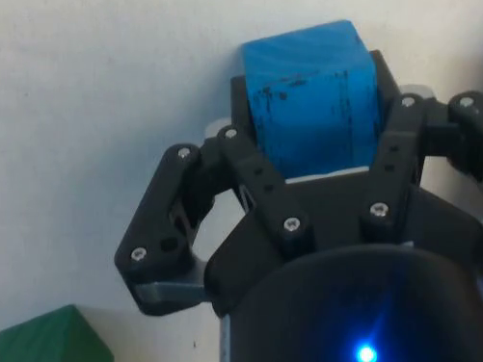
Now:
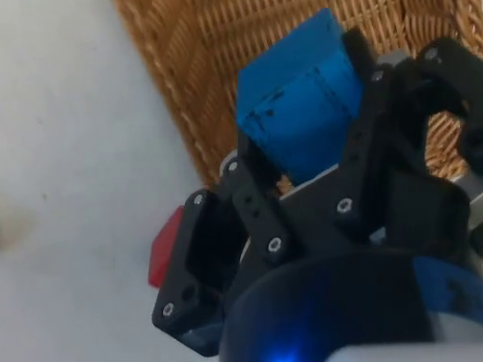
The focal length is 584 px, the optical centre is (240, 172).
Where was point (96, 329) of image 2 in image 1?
out of view
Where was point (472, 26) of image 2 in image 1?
out of view
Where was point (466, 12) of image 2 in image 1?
out of view
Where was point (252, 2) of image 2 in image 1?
out of view
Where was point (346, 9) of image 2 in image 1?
out of view
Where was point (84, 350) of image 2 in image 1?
out of view
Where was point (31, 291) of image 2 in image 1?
out of view
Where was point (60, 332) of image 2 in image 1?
out of view
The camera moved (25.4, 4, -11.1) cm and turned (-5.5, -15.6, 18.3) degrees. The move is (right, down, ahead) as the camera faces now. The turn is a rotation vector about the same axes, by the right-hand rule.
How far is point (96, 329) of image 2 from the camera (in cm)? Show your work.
Match in image 1: out of view, so can't triangulate
Estimated depth ≈ 56.5 cm
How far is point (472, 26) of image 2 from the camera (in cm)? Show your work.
Match in image 1: out of view, so can't triangulate
Estimated depth ≈ 34.3 cm
